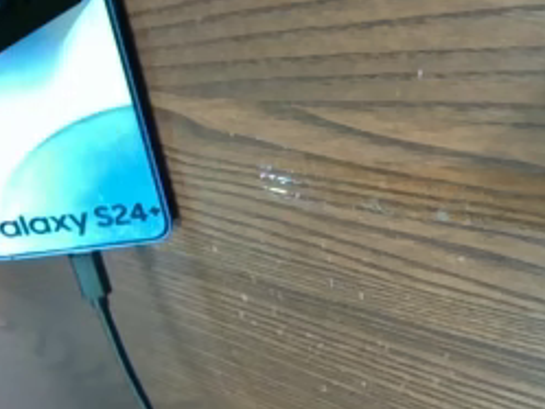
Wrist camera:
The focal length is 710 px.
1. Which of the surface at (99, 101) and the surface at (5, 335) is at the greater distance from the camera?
The surface at (5, 335)
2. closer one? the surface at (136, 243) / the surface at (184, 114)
The surface at (184, 114)
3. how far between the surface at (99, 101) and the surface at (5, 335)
11.4 inches
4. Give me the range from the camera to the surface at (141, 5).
9.9 inches
